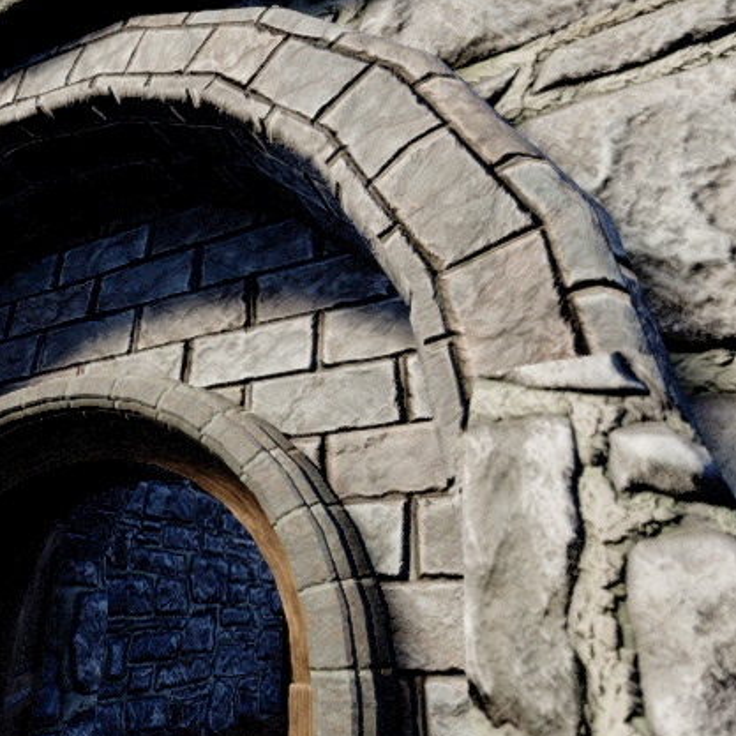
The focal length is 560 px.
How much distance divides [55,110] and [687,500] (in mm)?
1915

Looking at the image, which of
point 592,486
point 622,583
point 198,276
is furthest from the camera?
point 198,276

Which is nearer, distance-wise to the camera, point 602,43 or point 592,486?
point 592,486

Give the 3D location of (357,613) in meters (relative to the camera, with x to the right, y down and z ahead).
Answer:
(-0.03, 0.52, 1.20)

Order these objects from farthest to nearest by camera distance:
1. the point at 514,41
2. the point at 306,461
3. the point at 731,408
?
the point at 306,461
the point at 514,41
the point at 731,408

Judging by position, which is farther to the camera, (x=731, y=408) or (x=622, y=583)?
(x=731, y=408)

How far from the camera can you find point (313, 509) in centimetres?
132

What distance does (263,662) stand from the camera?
6663 mm

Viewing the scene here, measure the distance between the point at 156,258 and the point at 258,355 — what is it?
669 mm

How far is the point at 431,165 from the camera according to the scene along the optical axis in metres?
1.03

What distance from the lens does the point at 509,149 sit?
0.98 meters

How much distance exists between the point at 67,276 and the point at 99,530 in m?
2.03

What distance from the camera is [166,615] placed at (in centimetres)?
527

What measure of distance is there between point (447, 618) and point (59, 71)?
1.92 meters

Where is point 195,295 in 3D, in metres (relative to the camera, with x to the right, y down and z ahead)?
(-0.59, -0.25, 1.88)

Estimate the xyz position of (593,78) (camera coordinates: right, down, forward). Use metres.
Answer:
(0.44, -0.56, 1.15)

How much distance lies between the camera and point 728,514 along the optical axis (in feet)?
2.14

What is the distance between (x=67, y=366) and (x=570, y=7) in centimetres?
186

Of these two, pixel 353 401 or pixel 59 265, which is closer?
pixel 353 401

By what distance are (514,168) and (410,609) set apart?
93 centimetres

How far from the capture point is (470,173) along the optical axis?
3.24 ft

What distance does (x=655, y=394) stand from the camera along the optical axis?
0.76 meters

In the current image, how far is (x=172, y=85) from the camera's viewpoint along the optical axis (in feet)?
4.72
